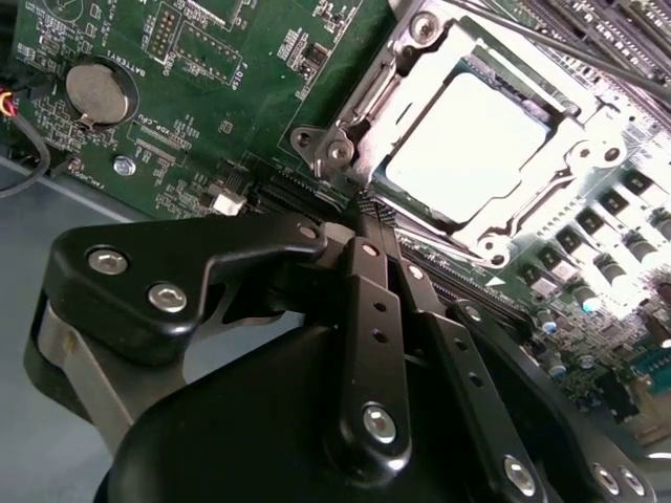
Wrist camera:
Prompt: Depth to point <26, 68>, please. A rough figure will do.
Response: about 136 millimetres

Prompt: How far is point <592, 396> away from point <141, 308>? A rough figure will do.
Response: about 237 millimetres

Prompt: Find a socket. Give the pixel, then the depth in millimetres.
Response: <469, 145>, 139 millimetres

